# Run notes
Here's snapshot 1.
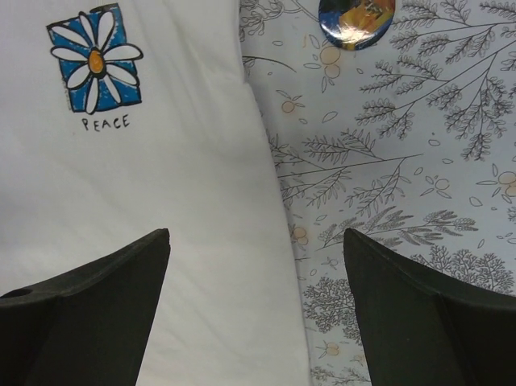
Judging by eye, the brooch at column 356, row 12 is 19 cm from the camera.
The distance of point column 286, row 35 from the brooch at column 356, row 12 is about 4 cm.
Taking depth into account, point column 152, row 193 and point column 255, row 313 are 14 cm apart.
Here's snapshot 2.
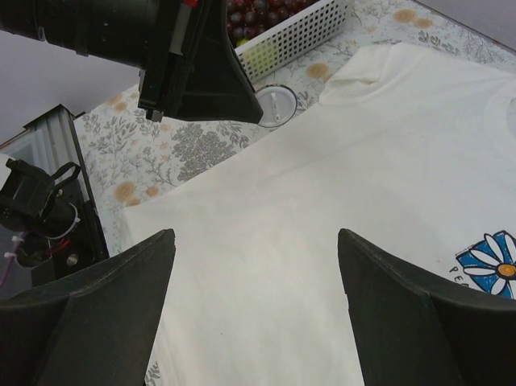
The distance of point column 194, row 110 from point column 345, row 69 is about 36 cm.
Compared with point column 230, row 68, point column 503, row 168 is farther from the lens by 18 cm.
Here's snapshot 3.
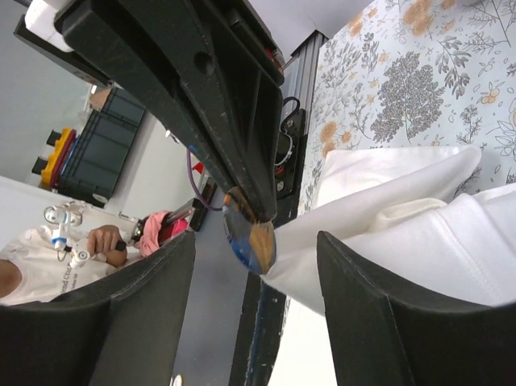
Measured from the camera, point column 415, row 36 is 45 cm away.
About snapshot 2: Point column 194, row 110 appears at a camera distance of 24 cm.
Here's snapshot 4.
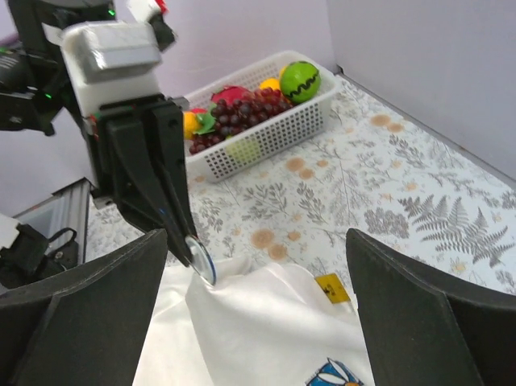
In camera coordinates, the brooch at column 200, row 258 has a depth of 24 cm.
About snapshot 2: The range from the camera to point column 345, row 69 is 51 cm.
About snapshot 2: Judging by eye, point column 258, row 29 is 52 cm from the camera.
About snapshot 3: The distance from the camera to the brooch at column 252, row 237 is 14 cm.
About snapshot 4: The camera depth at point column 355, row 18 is 69 cm.
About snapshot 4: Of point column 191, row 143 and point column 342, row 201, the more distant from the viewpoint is point column 191, row 143.
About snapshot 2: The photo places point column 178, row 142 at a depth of 57 cm.
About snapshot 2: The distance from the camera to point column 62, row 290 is 8 cm.
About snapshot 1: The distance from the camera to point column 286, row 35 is 21 cm.
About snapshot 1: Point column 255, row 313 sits 29 cm from the camera.
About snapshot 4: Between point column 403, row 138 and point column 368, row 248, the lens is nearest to point column 368, row 248.
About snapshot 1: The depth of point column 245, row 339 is 31 cm.
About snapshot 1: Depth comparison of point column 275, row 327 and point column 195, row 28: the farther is point column 275, row 327.
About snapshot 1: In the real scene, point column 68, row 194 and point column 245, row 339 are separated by 22 cm, point to point.
